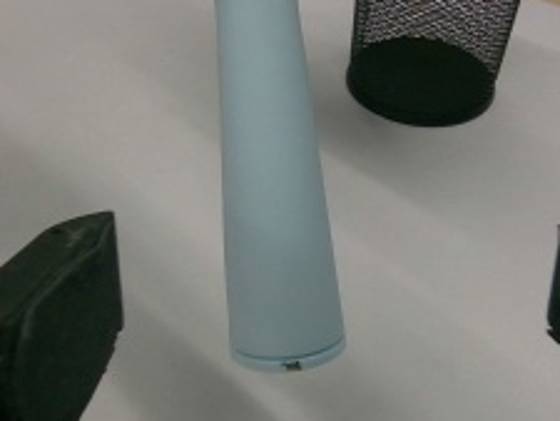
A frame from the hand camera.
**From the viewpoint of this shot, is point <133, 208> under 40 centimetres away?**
Yes.

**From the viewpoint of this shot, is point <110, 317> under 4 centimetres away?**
No.

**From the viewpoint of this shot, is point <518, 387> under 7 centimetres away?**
No.

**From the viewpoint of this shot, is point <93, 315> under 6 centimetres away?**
No.

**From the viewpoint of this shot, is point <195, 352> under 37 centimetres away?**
Yes.

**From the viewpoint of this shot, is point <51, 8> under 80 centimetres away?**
Yes.

